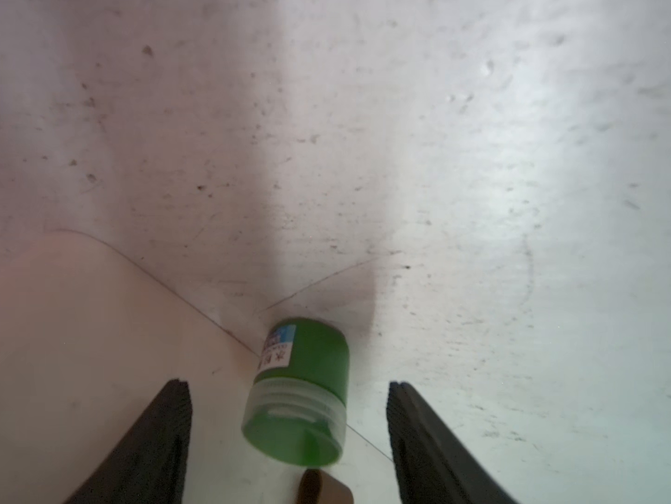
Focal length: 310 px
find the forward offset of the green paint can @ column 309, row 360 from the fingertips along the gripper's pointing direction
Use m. About 0.008 metres.
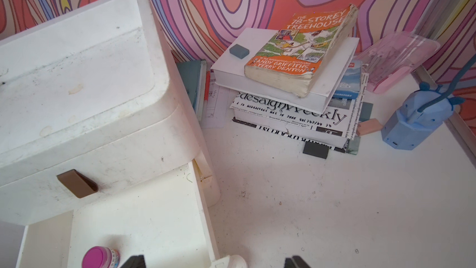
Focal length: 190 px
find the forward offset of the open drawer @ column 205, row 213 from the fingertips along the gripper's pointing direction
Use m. About 0.116 metres.
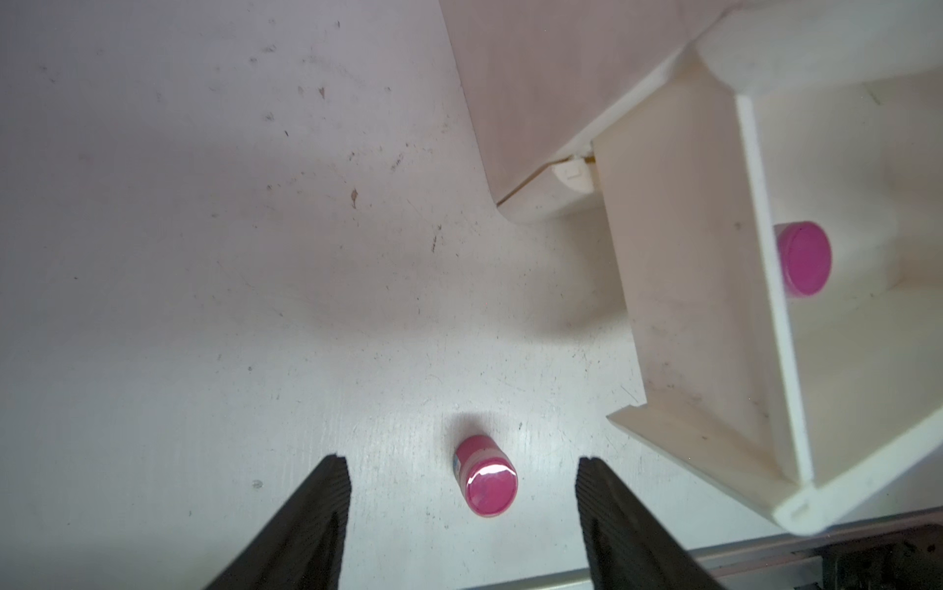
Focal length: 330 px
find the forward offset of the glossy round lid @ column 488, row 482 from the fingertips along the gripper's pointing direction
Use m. About 0.063 metres.
